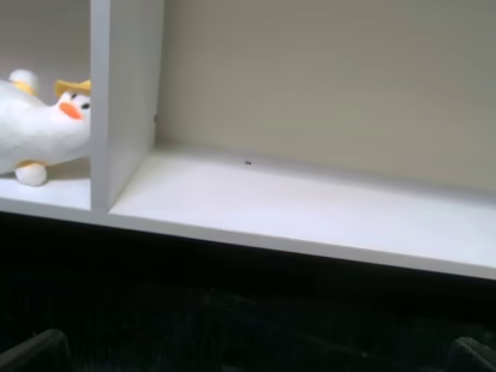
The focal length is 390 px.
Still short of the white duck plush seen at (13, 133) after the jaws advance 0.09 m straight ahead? Yes
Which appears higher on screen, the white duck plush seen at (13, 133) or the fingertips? In the photo, the white duck plush seen at (13, 133) appears higher than the fingertips.
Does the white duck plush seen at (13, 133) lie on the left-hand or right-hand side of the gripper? I'd say left.
